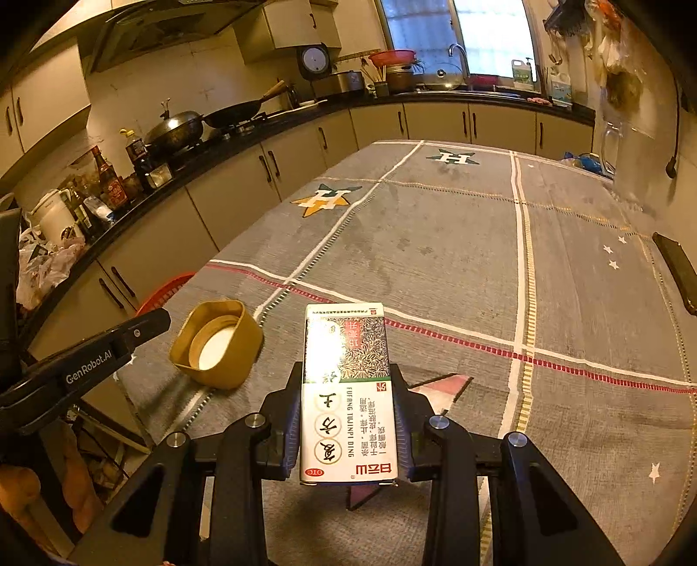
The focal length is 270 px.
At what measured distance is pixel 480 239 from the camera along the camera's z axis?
9.56 inches

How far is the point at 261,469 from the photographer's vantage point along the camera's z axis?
61 millimetres

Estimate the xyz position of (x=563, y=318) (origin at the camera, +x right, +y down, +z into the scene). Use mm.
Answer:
(175, 14, 159)

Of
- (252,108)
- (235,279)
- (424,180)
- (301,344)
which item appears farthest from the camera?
(252,108)

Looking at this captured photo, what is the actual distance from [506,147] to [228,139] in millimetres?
1387

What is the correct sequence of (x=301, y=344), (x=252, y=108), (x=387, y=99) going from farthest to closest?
1. (x=387, y=99)
2. (x=252, y=108)
3. (x=301, y=344)

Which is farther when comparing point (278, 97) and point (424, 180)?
point (278, 97)

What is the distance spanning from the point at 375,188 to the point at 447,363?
293 mm

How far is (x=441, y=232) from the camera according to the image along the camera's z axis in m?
0.26

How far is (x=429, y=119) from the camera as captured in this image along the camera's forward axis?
117.4 centimetres

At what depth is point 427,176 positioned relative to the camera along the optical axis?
37.2cm

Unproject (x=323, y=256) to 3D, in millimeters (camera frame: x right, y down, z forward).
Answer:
(-21, -45, 271)

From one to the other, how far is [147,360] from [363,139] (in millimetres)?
1692

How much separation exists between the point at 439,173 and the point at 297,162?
99.9 centimetres

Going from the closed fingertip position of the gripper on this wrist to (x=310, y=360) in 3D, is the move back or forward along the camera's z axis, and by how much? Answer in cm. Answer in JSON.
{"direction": "back", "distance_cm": 2.7}

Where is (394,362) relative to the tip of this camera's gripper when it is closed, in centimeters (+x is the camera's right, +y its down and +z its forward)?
(3.3, 0.4, 4.1)

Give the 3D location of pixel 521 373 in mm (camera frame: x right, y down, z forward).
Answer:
(117, 48, 142)

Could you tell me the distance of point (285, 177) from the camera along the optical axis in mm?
1135

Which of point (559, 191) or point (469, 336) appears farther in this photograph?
point (559, 191)

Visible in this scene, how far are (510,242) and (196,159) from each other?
1.11m

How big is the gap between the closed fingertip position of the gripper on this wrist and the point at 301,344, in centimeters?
7.4

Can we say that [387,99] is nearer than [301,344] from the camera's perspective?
No

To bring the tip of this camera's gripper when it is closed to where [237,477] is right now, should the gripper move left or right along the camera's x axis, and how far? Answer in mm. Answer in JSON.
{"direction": "left", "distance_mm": 27}

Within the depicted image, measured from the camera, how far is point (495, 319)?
17.6 cm

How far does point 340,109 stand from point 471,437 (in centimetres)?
169.2

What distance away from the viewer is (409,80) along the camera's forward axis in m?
1.32

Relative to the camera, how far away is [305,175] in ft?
4.05
